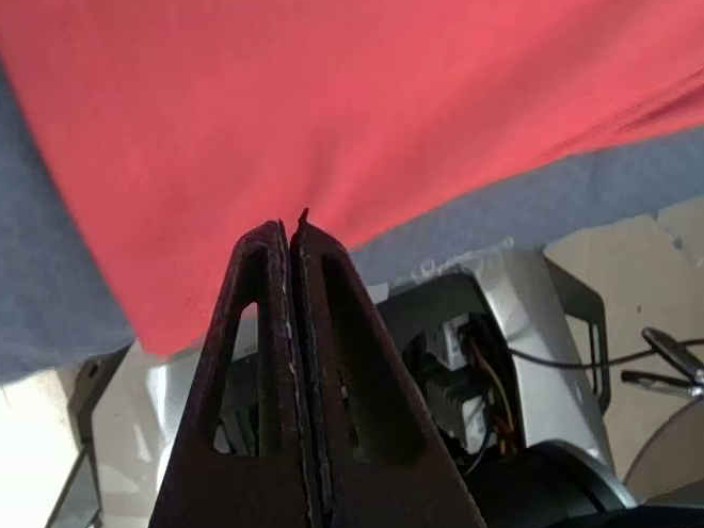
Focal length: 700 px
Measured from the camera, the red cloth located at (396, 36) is 17 cm away.
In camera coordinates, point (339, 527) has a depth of 8 cm.
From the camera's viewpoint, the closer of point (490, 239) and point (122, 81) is point (122, 81).
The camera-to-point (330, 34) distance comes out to 17 cm.
